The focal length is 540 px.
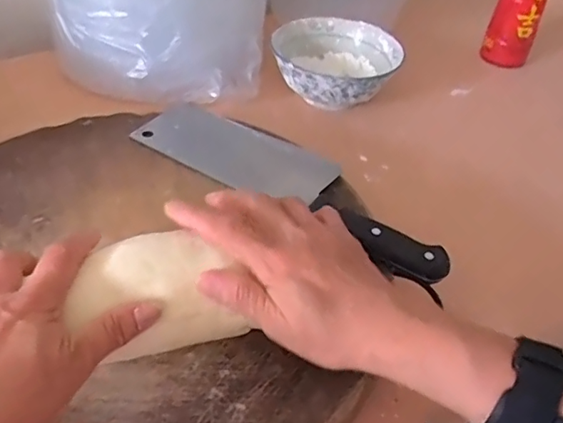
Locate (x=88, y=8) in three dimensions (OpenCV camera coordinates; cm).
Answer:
(-19.3, -20.3, 54.1)

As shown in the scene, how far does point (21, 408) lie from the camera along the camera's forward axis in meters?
0.230

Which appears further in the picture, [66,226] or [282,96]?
[282,96]

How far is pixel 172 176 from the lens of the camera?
0.446 meters

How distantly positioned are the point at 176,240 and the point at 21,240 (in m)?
0.136

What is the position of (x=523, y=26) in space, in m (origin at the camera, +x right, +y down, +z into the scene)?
(0.319, -0.244, 0.715)

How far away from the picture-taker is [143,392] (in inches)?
12.22

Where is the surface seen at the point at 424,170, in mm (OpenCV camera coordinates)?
(242, -69, 912)

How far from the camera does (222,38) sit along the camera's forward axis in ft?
1.956

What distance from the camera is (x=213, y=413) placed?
0.987 ft

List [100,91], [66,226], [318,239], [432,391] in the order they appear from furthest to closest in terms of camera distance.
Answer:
1. [100,91]
2. [66,226]
3. [318,239]
4. [432,391]

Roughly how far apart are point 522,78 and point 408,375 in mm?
642

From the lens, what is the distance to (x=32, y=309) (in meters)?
0.264

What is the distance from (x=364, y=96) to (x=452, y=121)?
0.318 m

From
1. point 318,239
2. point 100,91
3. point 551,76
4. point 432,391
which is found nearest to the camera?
point 432,391

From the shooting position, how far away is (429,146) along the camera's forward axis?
2.925 ft

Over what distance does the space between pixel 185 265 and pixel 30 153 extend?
0.224 metres

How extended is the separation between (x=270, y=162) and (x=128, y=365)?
0.208 m

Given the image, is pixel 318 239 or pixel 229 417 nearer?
pixel 229 417

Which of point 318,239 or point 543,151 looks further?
point 543,151

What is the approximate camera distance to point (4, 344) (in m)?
0.244

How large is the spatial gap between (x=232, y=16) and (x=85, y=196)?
288 millimetres

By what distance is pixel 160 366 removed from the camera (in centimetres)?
32.4
